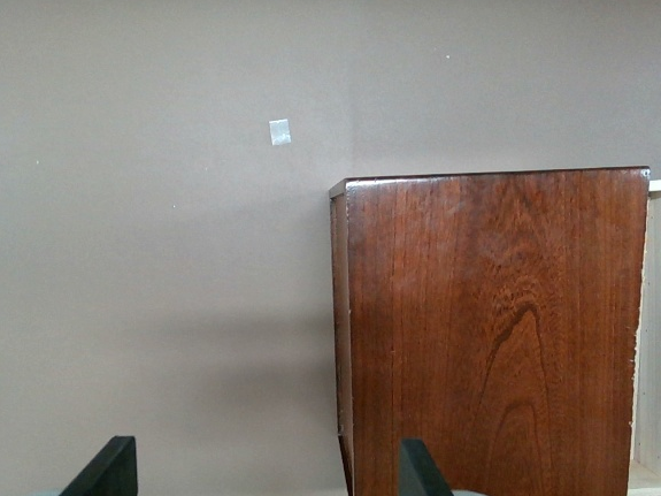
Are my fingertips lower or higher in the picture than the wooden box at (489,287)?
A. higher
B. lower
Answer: B
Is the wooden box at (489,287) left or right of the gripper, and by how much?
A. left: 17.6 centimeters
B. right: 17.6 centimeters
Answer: B
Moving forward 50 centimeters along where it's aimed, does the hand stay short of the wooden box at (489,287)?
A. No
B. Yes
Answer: A
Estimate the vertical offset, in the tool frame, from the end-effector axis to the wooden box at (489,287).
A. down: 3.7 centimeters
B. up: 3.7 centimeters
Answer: B
